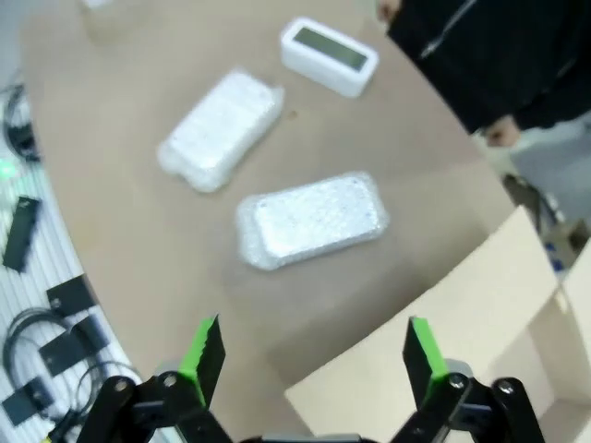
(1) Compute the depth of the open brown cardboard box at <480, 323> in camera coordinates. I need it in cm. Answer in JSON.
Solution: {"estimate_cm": 30.7}
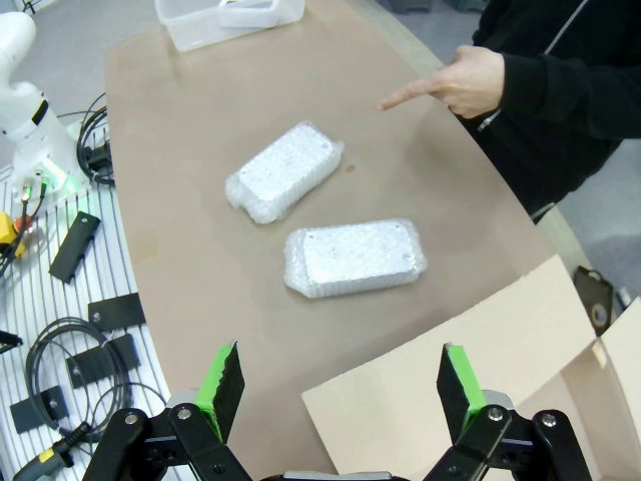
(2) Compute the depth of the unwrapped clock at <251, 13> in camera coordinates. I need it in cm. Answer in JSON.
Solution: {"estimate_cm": 63.4}
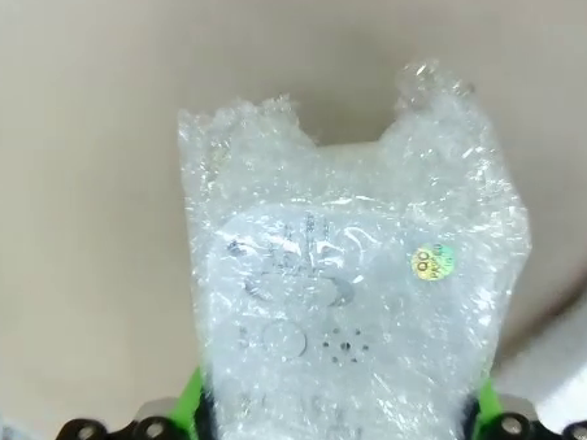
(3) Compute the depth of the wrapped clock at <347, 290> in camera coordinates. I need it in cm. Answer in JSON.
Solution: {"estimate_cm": 11.0}
